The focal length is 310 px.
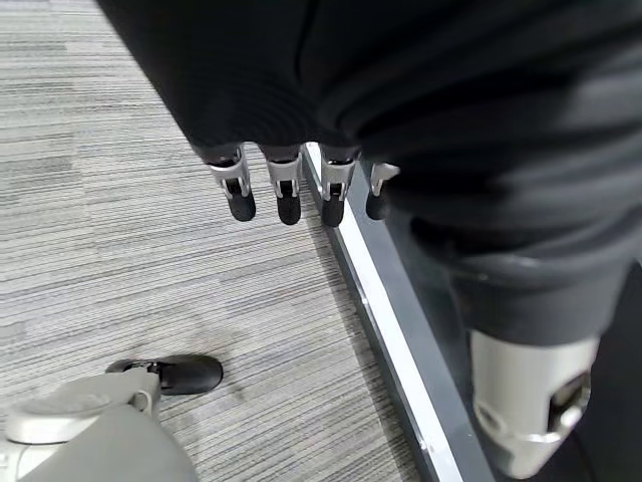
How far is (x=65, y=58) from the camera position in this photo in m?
0.67

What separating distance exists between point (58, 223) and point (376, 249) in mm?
588

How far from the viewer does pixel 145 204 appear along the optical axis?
2.062 feet

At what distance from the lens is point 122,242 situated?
23.45 inches

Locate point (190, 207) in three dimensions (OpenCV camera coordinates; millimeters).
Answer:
(-286, -112, 653)

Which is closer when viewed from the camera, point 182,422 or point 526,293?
point 526,293

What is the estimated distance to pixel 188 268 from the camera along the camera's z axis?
2.024ft

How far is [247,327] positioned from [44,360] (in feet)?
1.06

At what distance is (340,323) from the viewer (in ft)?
2.23

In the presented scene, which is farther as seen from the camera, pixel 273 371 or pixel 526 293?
pixel 273 371

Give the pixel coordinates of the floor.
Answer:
(120, 221)

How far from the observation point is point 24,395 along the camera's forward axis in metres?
0.49

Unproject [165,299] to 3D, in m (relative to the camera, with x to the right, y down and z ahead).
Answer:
(-0.304, 0.073, 0.589)

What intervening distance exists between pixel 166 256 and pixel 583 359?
657 mm

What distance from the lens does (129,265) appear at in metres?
0.59

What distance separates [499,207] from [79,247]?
70.7 cm

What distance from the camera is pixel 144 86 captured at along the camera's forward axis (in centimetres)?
70.1

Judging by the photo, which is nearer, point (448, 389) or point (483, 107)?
point (483, 107)
